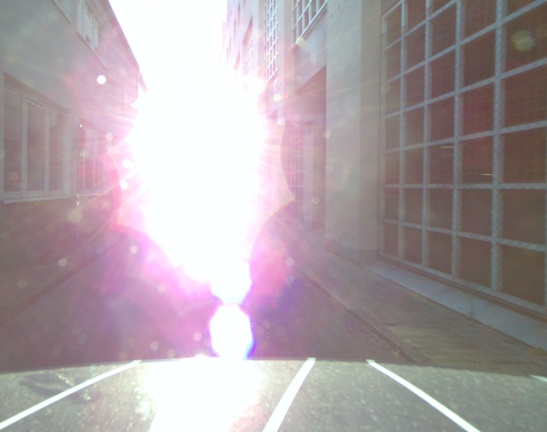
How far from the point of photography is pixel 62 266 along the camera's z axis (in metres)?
5.98

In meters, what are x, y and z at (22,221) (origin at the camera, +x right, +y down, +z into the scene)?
(-4.36, 0.12, 5.11)

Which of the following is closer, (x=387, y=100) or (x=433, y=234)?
(x=433, y=234)

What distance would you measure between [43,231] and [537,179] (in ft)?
24.0

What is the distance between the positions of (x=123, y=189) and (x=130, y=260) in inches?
357

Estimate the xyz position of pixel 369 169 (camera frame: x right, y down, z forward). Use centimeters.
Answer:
(160, -86, 660)

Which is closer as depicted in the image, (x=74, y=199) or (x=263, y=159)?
(x=74, y=199)

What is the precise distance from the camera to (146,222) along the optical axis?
14452 millimetres

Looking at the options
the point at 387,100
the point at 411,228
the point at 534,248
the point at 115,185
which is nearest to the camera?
the point at 534,248

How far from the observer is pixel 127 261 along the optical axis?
710cm

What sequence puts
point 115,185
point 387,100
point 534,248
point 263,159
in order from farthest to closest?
point 263,159
point 115,185
point 387,100
point 534,248

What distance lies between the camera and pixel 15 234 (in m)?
4.91

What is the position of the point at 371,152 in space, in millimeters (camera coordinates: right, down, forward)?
(1637, -1163, 6561)

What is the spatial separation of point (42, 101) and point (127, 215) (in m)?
10.3

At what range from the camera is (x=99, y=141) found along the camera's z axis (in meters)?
10.0

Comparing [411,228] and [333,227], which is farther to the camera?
[333,227]

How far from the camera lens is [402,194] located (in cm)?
596

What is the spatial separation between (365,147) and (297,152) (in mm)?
7975

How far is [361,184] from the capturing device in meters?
6.59

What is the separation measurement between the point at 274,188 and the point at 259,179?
175 inches

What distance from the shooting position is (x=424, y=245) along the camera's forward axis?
5498mm

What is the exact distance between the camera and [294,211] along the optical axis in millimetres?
15092

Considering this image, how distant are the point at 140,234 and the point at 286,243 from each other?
16.7ft
